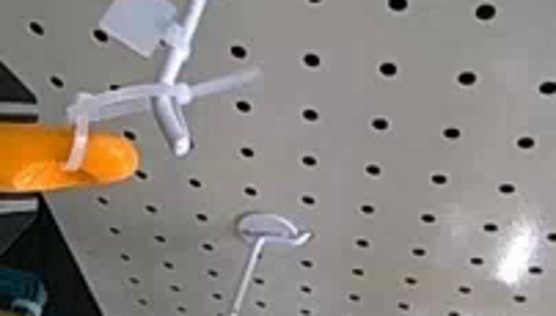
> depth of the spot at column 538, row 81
approximately 215 mm
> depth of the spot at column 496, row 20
approximately 200 mm
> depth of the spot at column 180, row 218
approximately 331 mm
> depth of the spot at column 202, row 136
approximately 275 mm
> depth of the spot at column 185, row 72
approximately 247 mm
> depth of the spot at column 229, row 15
approximately 222 mm
